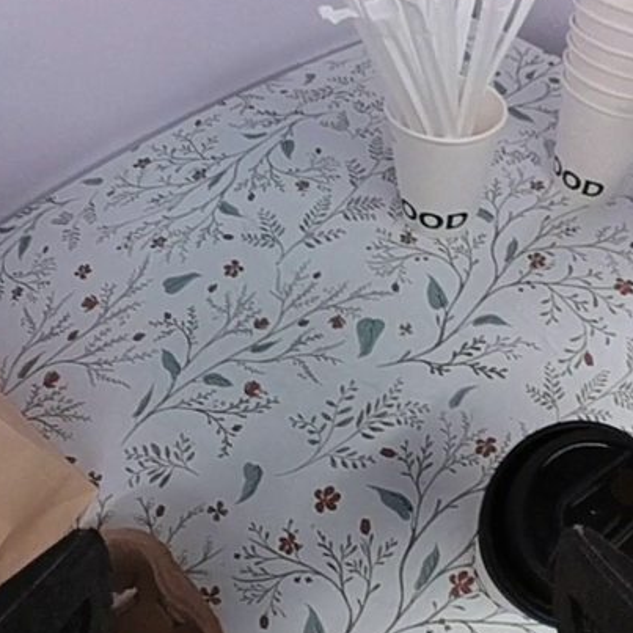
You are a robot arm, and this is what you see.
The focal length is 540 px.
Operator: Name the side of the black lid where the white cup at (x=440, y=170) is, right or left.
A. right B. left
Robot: B.
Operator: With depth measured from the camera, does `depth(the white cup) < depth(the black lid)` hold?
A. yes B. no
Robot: B.
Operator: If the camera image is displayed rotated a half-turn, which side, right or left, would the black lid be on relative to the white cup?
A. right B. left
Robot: B.
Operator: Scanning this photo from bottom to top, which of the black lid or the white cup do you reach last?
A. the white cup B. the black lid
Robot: A.
